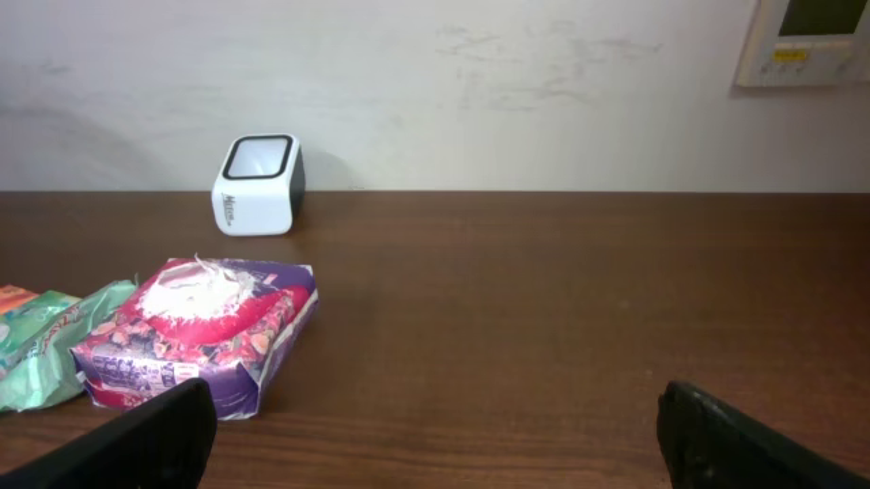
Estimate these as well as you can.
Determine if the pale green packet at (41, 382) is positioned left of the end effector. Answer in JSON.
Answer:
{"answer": true}
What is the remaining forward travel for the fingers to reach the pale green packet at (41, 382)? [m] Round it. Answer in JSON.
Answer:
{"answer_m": 0.15}
